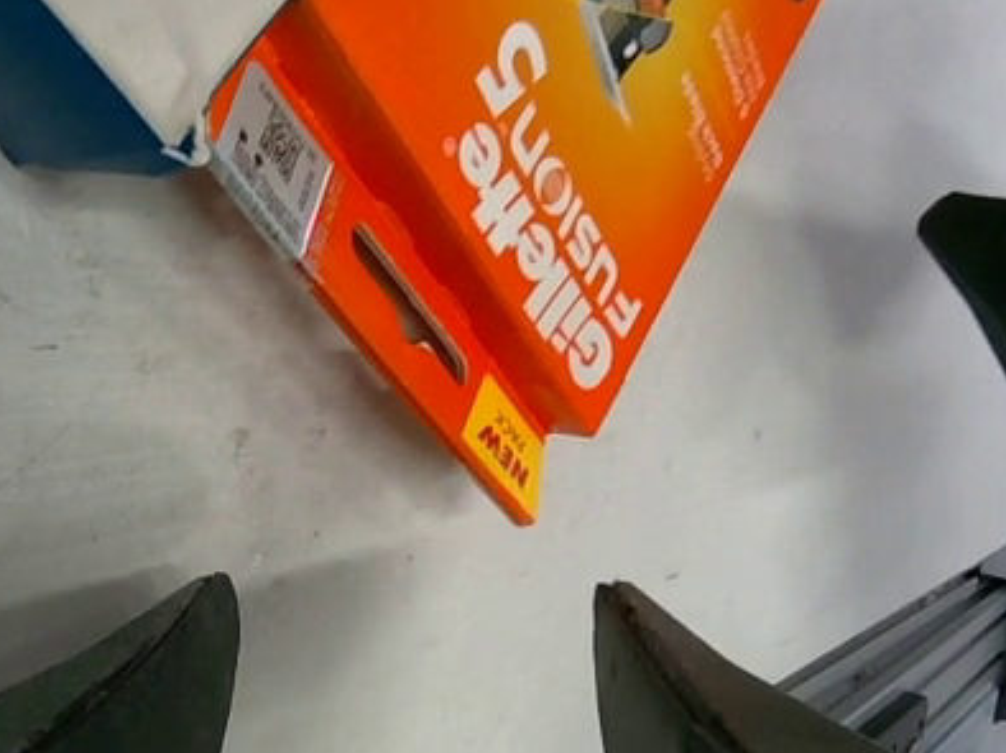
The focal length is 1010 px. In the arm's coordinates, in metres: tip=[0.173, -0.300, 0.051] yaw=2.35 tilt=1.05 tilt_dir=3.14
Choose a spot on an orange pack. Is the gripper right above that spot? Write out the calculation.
Orange pack: pixel (488, 123)
Where the gripper would land: (269, 551)
Offset right in the image ≈ 0.023 m
Offset up in the image ≈ 0.069 m
Image right, in the arm's axes = (cos(yaw), sin(yaw)) = (cos(2.35), sin(2.35)) = (-0.703, 0.711)
Image up, in the arm's axes = (-sin(yaw), cos(yaw)) = (-0.711, -0.703)
Move = offset right * image right + offset up * image up = 0.023 * (-0.703, 0.711) + 0.069 * (-0.711, -0.703) = (-0.065, -0.032) m
Target = tip + move = (0.173, -0.300) + (-0.065, -0.032) = (0.108, -0.332) m
Distance to move = sqrt((-0.065)^2 + (-0.032)^2) = 0.072 m
Lined up (within 0.02 m)? 0.072 >= 0.02, so no
